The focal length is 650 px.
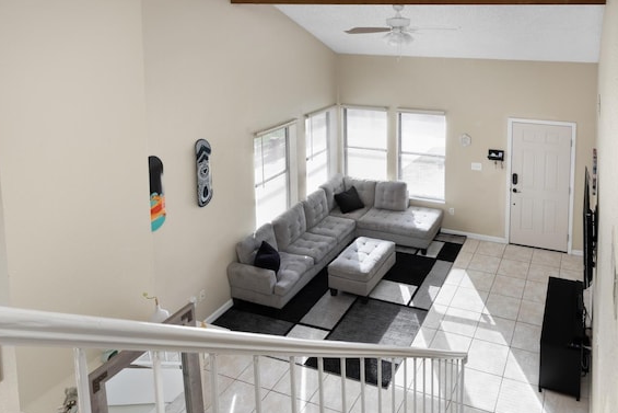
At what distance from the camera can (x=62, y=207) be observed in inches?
147

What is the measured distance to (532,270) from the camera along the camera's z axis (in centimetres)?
905

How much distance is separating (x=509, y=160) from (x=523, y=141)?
0.35 m

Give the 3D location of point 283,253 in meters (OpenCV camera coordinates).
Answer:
(-0.33, 0.63, 8.64)

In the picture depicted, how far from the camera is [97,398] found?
10.8 feet

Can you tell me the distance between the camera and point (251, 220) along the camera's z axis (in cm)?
837

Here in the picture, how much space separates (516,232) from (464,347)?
3.26 meters

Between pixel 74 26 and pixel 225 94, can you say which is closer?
pixel 74 26

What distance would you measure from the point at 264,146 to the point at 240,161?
0.76 m

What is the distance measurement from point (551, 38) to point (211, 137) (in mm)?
4287

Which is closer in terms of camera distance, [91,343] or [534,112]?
[91,343]

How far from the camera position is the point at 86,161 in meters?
3.85

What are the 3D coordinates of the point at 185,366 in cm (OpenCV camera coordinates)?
(-76, 98, 401)

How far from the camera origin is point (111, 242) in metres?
4.10

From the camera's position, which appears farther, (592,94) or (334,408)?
(592,94)

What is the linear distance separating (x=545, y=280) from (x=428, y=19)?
12.5 feet

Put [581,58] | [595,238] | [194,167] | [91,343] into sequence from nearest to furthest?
[91,343] < [595,238] < [194,167] < [581,58]

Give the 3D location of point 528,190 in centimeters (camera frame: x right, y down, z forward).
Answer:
(329, -25, 960)

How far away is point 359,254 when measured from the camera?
8.59 metres

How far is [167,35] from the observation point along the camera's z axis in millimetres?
6463

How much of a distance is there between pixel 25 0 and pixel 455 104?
291 inches

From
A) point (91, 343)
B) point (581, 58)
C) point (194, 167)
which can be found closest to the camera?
point (91, 343)

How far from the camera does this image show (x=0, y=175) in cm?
331
